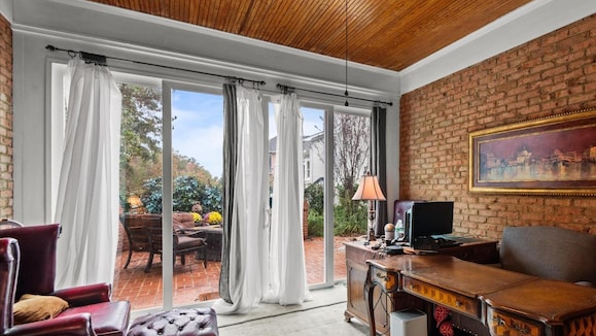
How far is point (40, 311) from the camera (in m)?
1.95
